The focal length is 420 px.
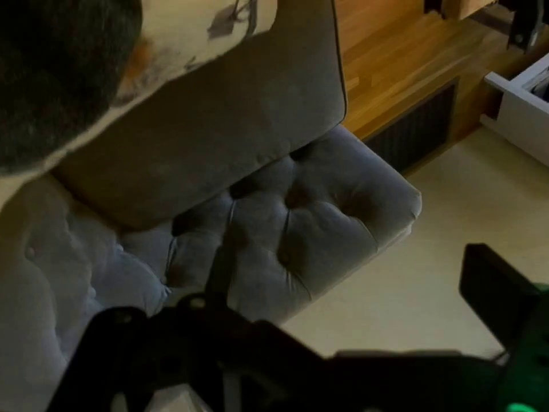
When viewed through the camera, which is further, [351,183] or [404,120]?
[404,120]

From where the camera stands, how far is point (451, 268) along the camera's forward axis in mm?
1900

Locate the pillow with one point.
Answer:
(207,34)

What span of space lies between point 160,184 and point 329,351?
4.178 ft

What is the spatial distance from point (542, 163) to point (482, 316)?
2.370 metres

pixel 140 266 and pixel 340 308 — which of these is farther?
pixel 340 308

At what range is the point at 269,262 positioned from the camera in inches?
33.03

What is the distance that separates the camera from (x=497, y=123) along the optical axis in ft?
7.341

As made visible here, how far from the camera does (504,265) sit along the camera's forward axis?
135mm

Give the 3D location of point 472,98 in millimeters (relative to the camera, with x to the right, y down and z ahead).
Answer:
(983, -534, 2098)

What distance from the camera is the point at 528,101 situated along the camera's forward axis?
77.24 inches

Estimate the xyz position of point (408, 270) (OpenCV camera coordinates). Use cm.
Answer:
(61.3, 29.7, 192.0)

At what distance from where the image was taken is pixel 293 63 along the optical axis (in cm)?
75.9

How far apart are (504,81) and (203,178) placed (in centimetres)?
181.6

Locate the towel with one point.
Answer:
(12, 86)

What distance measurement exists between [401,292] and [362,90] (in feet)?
2.950

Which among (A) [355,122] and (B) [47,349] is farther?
(A) [355,122]

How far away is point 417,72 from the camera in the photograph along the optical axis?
1714 mm

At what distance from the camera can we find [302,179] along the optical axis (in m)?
0.924
